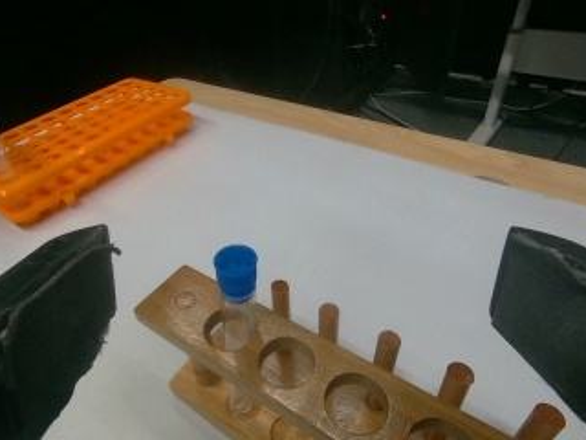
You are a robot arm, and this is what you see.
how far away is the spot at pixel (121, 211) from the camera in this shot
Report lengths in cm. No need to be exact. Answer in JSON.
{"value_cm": 38}
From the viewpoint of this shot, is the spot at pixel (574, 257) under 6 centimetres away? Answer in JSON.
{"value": false}
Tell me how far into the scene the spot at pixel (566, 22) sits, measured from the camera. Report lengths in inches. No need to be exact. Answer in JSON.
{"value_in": 61}
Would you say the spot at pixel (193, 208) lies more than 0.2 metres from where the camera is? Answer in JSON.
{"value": true}
